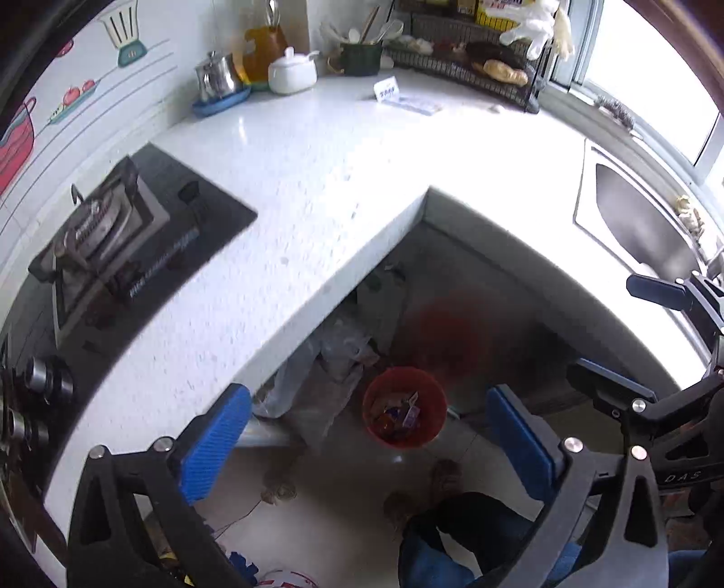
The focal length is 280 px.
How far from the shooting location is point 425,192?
0.851 ft

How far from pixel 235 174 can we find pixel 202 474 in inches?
12.21

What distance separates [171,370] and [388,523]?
90.9cm

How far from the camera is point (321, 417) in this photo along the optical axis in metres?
0.75

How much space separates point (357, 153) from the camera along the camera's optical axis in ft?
0.94

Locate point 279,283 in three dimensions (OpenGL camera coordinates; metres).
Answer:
(-0.066, 0.015, -0.203)

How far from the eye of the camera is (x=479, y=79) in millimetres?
422

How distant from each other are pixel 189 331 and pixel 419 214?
0.25 m

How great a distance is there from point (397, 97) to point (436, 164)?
227 millimetres

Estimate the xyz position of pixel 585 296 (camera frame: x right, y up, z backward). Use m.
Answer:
(0.216, 0.007, -0.210)

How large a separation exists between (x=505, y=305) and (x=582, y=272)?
131 mm

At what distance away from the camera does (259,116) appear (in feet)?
1.18

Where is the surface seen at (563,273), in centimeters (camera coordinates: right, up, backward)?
(18.9, 2.8, -21.6)

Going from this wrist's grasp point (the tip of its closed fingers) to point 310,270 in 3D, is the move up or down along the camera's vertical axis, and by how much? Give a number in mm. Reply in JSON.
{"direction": "up", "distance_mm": 60}

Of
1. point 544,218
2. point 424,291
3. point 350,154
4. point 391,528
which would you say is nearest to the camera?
point 544,218

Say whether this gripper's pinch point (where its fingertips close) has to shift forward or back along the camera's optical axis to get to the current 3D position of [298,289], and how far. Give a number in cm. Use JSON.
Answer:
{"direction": "forward", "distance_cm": 7.0}

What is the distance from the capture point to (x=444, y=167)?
278 millimetres

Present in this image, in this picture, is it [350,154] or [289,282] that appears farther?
[350,154]

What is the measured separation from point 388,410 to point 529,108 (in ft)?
3.04

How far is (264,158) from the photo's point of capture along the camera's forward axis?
11.28 inches

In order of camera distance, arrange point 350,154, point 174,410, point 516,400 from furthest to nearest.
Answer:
point 350,154 > point 174,410 > point 516,400

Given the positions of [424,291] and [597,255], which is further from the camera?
[424,291]

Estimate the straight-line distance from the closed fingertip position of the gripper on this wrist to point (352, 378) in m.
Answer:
0.71

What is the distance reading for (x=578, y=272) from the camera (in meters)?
0.21

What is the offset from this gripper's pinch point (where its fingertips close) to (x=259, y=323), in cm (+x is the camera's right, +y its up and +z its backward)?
(-7.6, 2.1, -5.7)

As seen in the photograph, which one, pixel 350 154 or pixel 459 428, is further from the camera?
pixel 459 428

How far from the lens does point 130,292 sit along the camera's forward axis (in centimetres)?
19.1
